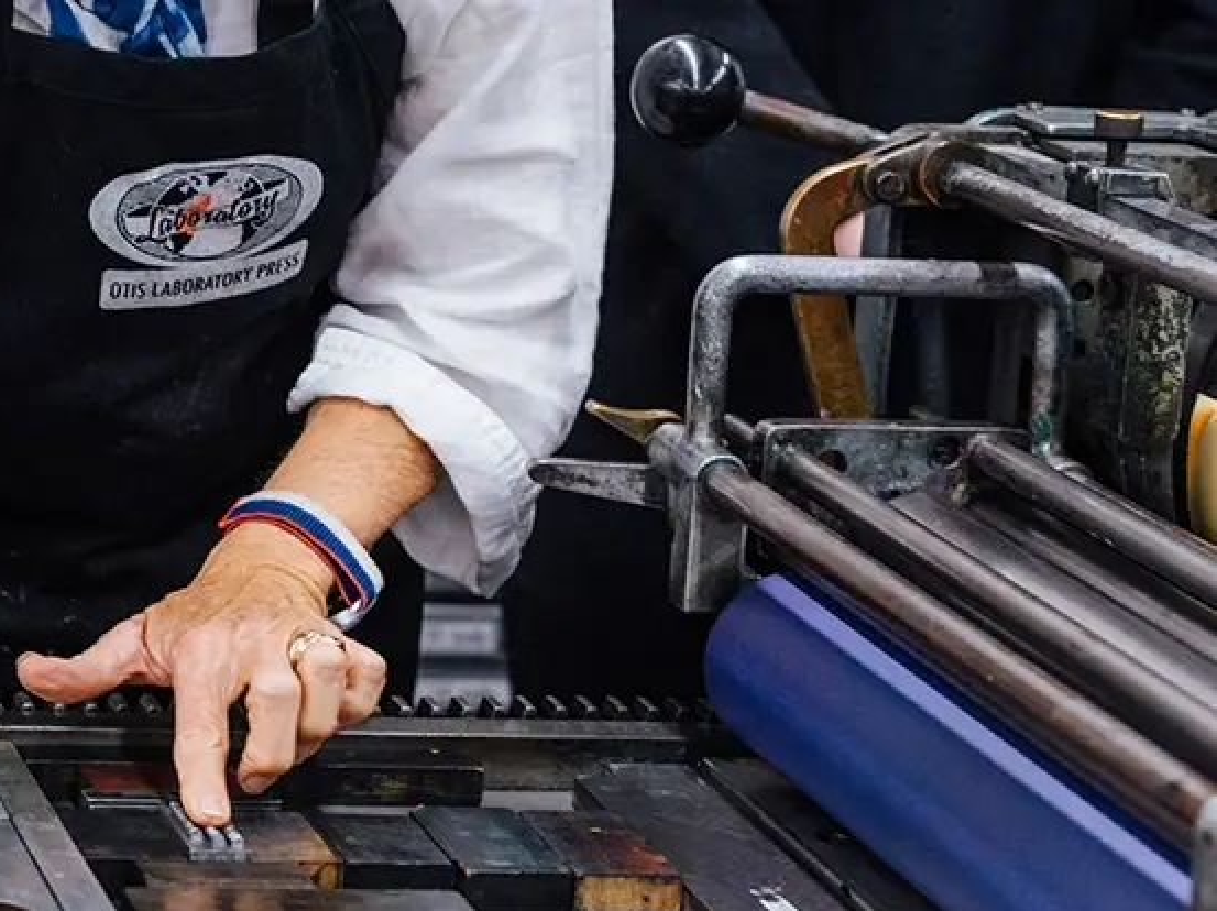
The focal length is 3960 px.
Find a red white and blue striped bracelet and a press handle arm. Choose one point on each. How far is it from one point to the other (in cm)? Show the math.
Red white and blue striped bracelet: at (322, 542), depth: about 166.5 cm
Press handle arm: at (727, 100), depth: about 163.7 cm
Offset across the image: about 24.7 cm
Depth offset = 166.5 - 163.7 = 2.8 cm
Distance = sqrt(offset across the image^2 + depth offset^2) = sqrt(24.7^2 + 2.8^2) = 24.9 cm
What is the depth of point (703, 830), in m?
1.527
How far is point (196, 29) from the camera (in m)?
1.702
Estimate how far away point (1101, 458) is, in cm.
159.0
